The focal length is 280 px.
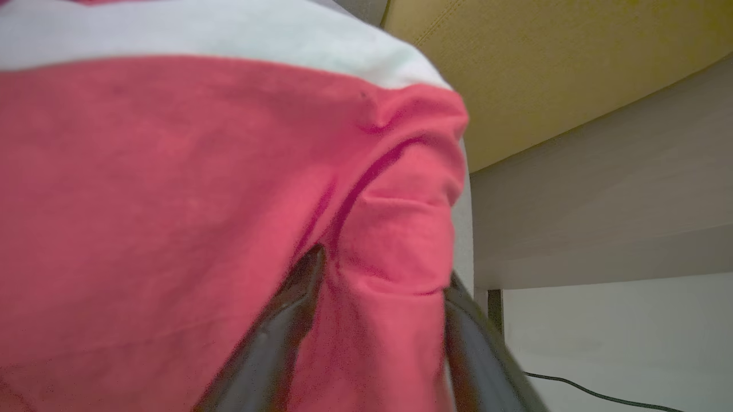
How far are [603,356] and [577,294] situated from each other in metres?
0.13

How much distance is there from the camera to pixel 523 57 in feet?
1.04

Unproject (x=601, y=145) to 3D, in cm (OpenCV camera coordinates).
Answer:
(34.1, -12.1, 40.1)

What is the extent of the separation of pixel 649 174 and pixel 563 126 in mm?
127

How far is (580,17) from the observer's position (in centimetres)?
27.0

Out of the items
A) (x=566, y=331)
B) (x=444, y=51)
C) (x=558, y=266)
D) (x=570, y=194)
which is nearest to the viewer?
(x=444, y=51)

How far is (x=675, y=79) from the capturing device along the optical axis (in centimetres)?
31.9

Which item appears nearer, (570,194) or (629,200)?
(629,200)

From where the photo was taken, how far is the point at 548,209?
0.46 metres

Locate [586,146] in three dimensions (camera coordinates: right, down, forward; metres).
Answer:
(0.330, -0.123, 0.417)

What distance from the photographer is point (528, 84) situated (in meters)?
0.35

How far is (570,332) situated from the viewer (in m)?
0.61

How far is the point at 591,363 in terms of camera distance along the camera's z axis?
1.853ft

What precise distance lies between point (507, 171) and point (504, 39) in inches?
10.53

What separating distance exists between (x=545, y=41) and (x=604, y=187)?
228 mm

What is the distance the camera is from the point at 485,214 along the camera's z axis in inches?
22.01

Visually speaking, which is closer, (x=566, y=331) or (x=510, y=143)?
(x=510, y=143)

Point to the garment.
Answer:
[172,200]
